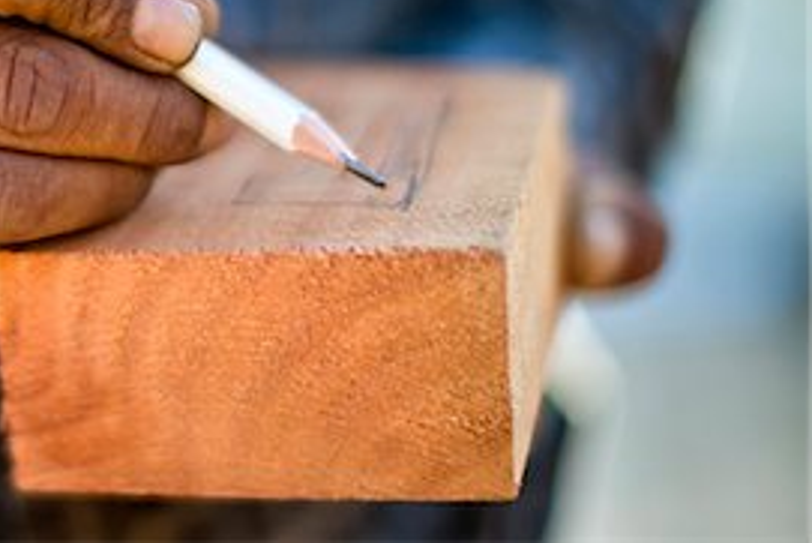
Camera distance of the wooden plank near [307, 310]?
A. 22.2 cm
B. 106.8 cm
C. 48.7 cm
C. 48.7 cm
